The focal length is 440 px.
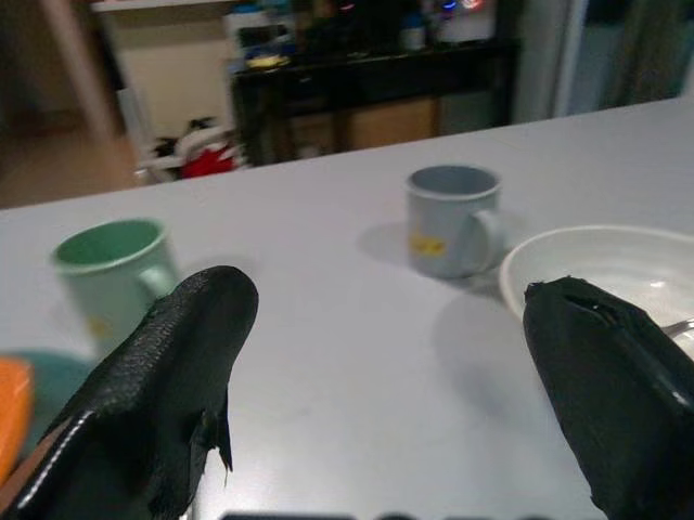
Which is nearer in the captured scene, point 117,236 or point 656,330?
point 656,330

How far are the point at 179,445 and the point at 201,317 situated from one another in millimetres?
20

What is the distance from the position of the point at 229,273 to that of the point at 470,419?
20.4 centimetres

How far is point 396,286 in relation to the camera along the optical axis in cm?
36.3

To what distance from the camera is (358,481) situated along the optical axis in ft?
0.74

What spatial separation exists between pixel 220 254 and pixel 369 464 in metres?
0.27

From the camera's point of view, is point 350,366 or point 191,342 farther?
point 350,366

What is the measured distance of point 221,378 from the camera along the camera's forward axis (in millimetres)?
81

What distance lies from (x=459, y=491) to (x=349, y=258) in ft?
0.75

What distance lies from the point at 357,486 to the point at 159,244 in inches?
7.95

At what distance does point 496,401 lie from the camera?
26.1 cm

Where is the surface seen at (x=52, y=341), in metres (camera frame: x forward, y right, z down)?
(0.326, -0.221, 0.059)

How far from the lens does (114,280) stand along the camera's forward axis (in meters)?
0.29

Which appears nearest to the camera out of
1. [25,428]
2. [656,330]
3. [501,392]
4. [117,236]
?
[656,330]

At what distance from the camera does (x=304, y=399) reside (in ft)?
0.90

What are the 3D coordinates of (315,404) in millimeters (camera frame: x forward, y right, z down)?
(268, -21, 86)

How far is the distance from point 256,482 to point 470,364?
147mm

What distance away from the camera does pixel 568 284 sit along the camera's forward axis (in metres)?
0.09

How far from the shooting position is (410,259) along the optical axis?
0.39 metres

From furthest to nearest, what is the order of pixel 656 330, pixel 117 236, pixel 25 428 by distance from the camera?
pixel 117 236 → pixel 25 428 → pixel 656 330

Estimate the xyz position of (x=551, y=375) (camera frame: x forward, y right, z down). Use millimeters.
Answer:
(88, 40, 23)

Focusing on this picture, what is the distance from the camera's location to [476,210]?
1.116ft
